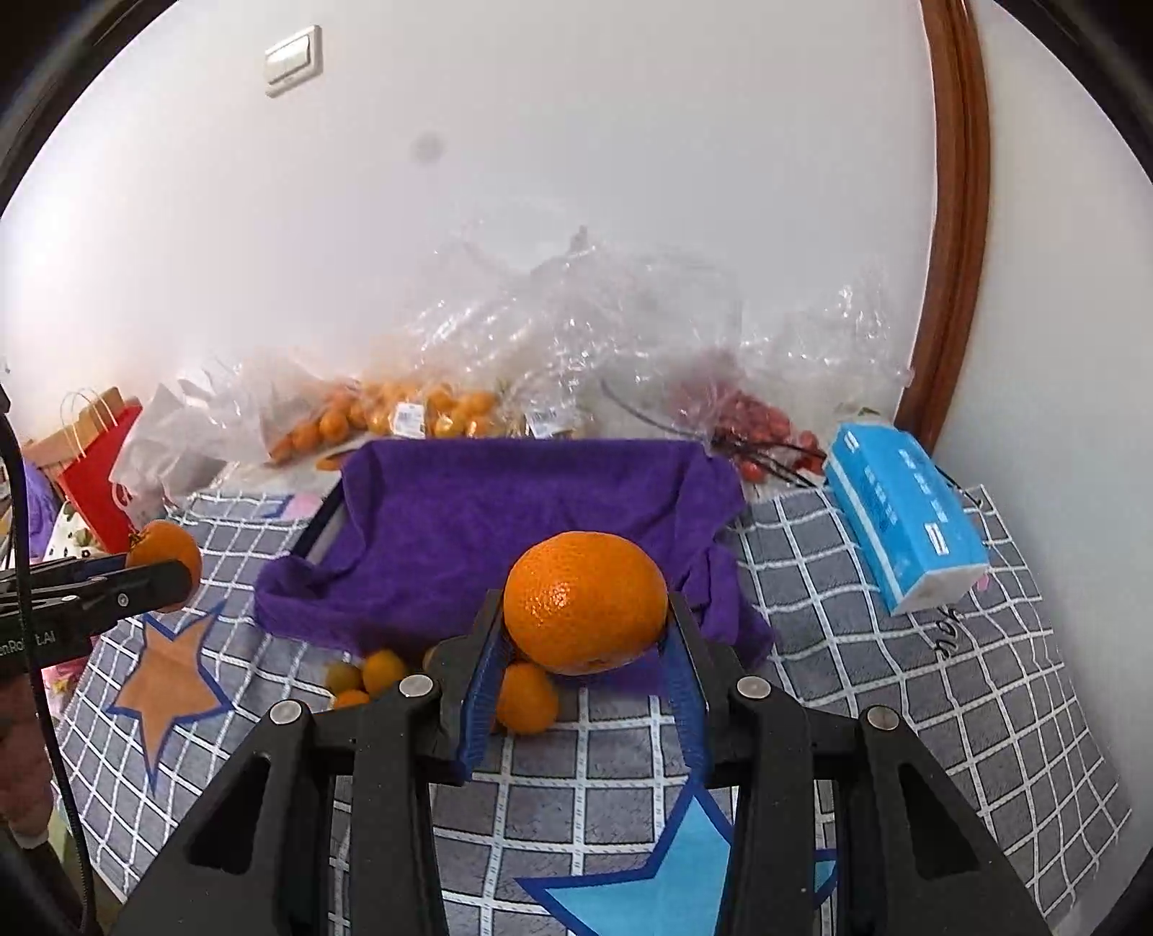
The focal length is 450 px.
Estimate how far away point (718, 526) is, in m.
0.30
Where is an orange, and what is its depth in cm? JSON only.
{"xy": [586, 599], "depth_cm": 9.2}
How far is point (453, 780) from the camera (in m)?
0.06
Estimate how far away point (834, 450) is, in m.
0.34
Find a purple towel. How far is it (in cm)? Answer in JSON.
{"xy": [442, 518], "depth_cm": 36.3}
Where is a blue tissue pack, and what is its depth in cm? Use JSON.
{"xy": [927, 554], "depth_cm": 22.8}
